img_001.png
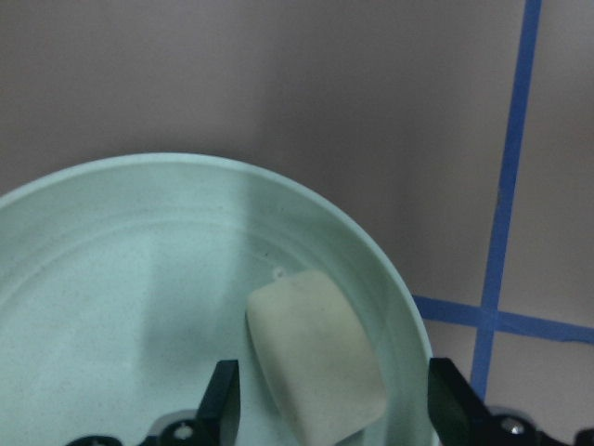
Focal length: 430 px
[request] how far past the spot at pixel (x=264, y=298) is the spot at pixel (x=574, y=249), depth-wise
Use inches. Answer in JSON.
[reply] {"answer_in": 2.2}
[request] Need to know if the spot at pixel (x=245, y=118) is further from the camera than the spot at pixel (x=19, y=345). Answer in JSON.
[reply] {"answer": true}
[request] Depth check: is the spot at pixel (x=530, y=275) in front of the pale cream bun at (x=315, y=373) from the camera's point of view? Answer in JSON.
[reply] {"answer": false}
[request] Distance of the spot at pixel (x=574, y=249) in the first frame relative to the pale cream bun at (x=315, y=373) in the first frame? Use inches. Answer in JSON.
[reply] {"answer_in": 6.2}
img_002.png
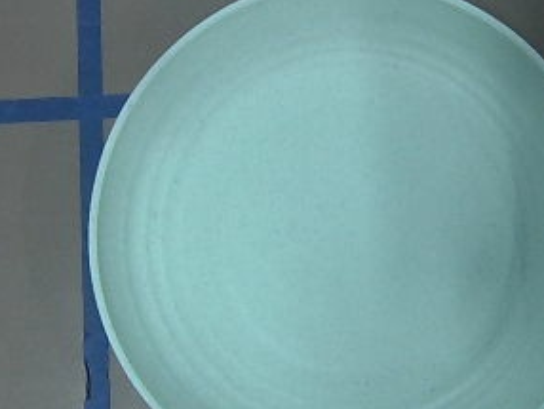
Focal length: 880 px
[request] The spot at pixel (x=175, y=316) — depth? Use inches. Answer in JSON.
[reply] {"answer_in": 14.1}
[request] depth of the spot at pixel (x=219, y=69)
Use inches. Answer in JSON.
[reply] {"answer_in": 14.1}
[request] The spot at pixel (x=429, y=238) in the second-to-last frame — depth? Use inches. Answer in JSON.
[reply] {"answer_in": 8.0}
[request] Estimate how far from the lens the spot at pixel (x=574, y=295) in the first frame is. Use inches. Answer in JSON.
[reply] {"answer_in": 8.8}
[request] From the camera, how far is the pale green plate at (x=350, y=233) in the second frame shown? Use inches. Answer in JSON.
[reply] {"answer_in": 14.1}
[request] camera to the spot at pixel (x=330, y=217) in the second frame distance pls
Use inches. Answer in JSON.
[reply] {"answer_in": 14.1}
